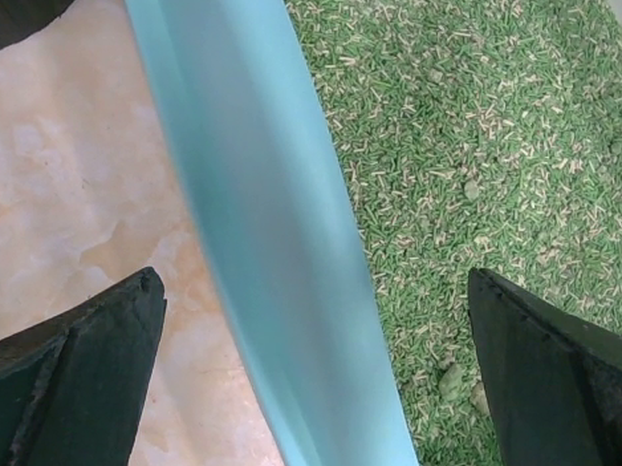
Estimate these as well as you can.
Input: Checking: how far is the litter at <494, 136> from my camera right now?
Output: 11.7 in
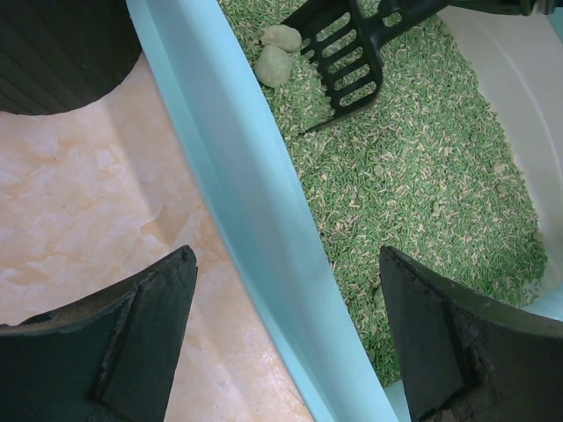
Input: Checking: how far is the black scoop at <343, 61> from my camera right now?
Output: 11.1 in
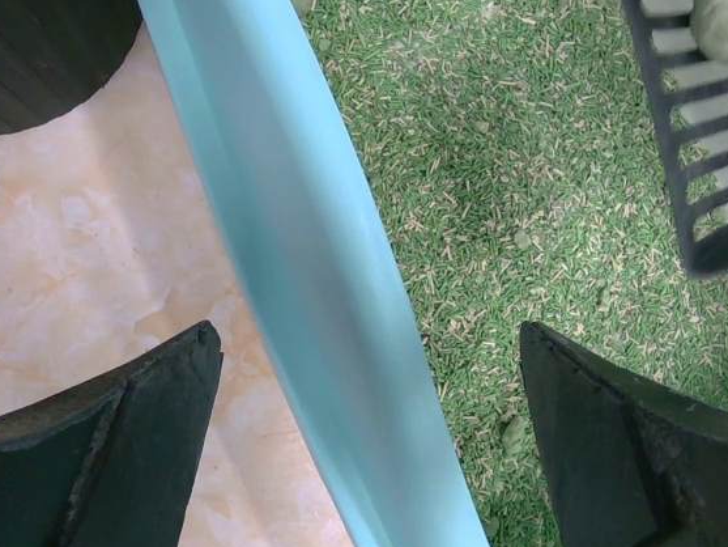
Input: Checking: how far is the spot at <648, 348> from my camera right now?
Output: 12.6 in
